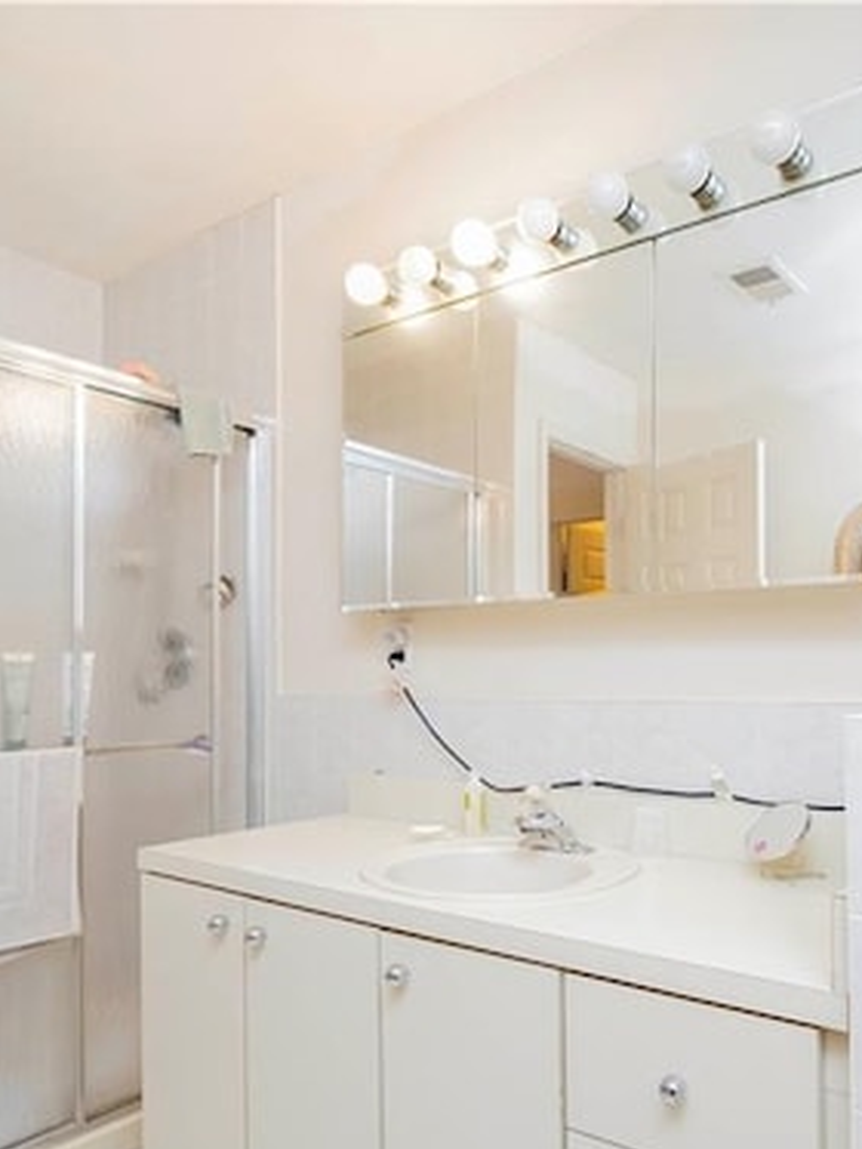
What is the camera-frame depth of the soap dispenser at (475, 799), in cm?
178.5
